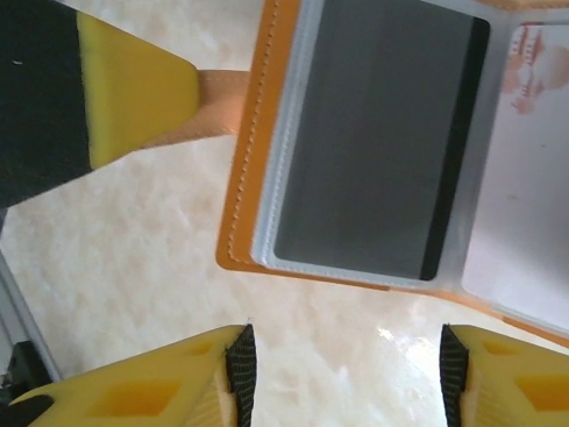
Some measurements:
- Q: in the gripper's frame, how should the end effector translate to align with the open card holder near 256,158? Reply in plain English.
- It needs 2.7cm left and 1.8cm up.
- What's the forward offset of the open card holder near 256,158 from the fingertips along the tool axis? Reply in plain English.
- The open card holder near 256,158: 5.5cm.
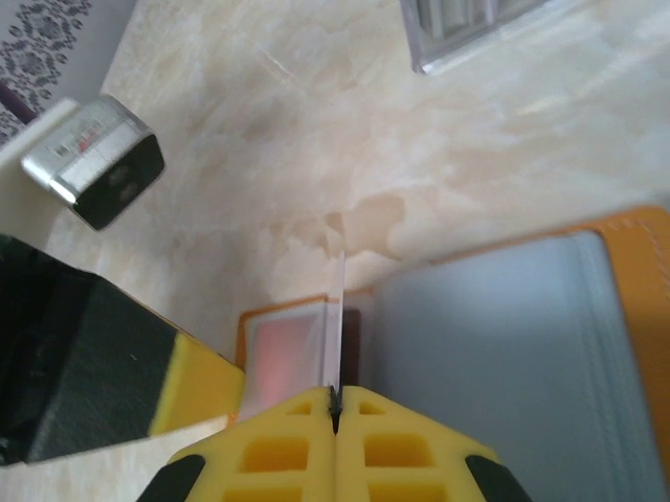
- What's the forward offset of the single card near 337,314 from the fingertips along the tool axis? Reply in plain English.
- The single card near 337,314: 5.5cm.
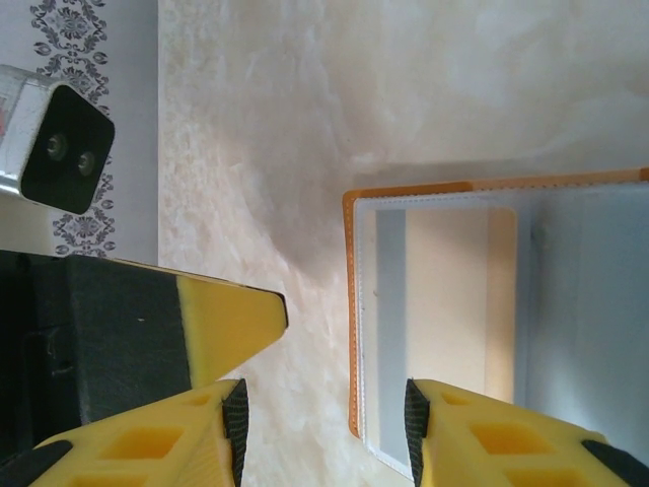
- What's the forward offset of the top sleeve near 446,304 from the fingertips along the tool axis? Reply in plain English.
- The top sleeve near 446,304: 2.8cm.
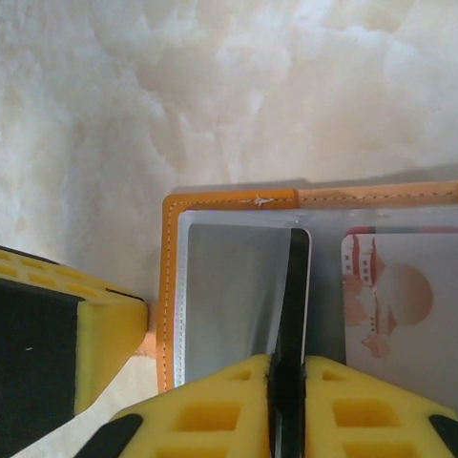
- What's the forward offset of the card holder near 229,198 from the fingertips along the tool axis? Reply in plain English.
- The card holder near 229,198: 4.3cm.
